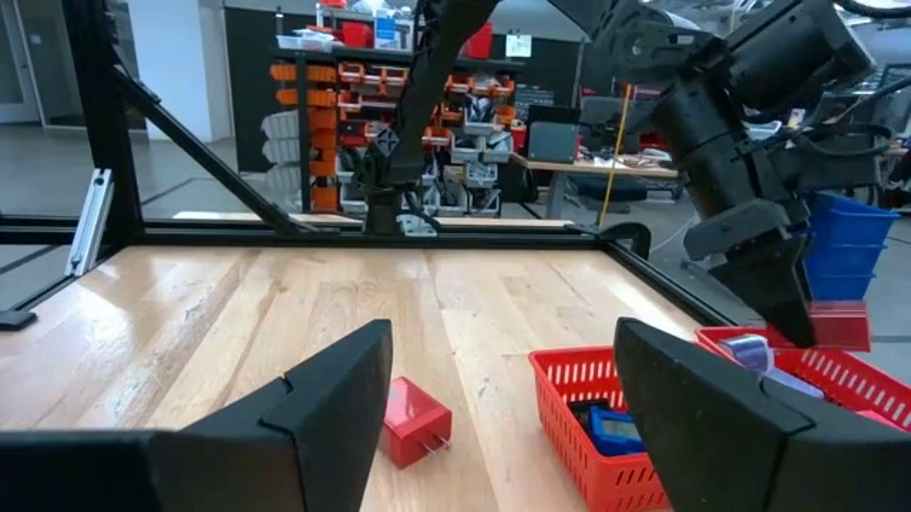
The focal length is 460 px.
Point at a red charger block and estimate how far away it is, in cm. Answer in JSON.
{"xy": [416, 433], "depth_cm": 30.6}
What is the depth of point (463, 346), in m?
0.461
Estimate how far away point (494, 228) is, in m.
0.800
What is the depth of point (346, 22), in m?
2.497
